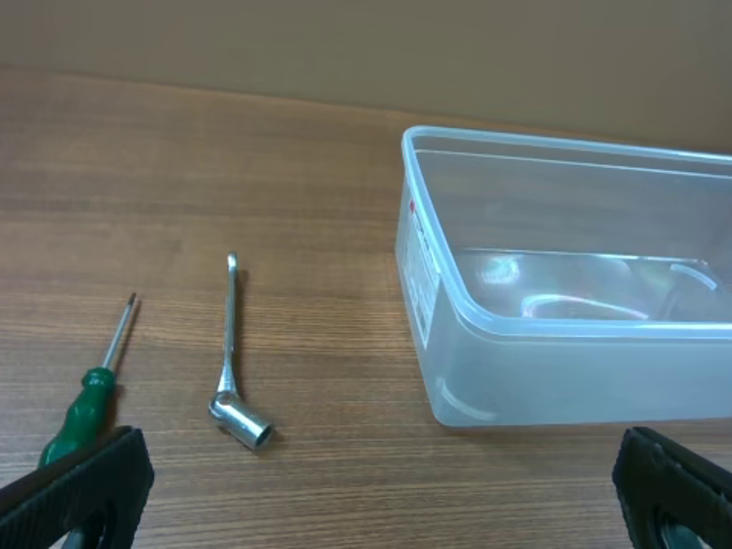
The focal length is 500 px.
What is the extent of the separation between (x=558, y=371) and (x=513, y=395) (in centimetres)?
2.9

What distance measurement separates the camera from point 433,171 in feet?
1.146

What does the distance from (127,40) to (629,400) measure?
1.928 ft

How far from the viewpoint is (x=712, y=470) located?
0.070m

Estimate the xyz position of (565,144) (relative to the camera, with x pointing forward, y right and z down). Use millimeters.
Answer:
(352, 144, -95)

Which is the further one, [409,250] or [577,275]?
[577,275]

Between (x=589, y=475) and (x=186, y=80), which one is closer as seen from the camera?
(x=589, y=475)

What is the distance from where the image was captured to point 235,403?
0.257 metres

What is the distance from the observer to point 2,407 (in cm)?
25.5

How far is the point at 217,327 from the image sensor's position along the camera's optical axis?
31.4 centimetres

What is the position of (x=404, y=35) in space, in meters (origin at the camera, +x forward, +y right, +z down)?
(0.551, 0.044, -0.267)

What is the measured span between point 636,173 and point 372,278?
0.723 ft

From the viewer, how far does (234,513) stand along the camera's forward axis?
230 millimetres

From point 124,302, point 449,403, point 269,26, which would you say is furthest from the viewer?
point 269,26

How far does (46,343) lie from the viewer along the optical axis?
288mm

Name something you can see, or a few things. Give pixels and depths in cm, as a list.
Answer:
- green screwdriver [86,415]: 24.5 cm

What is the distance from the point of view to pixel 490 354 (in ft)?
0.725

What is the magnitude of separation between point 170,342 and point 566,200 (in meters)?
0.303
